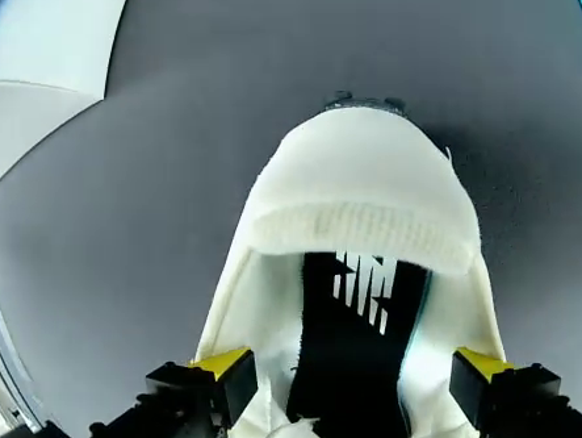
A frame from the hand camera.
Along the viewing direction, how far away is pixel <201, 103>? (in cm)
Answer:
15.7 cm
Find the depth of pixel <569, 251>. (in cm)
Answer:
12.8 cm
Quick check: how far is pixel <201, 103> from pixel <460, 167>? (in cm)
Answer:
16.2 cm
